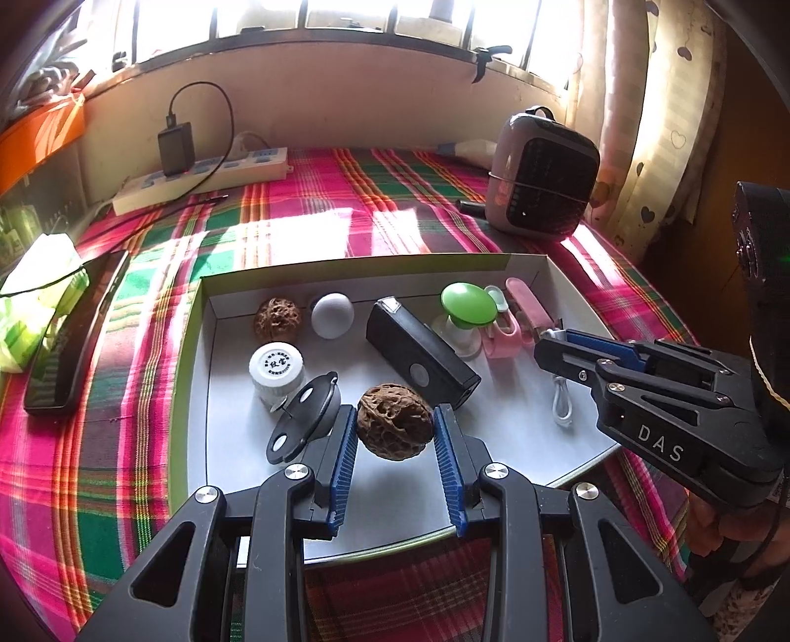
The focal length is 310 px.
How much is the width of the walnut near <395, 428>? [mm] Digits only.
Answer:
29
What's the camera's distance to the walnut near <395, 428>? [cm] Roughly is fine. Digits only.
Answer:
11
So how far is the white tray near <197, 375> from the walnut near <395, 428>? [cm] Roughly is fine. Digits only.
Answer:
10
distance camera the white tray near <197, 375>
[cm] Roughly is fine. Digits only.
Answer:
13
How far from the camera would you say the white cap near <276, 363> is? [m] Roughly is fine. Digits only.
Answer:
0.14
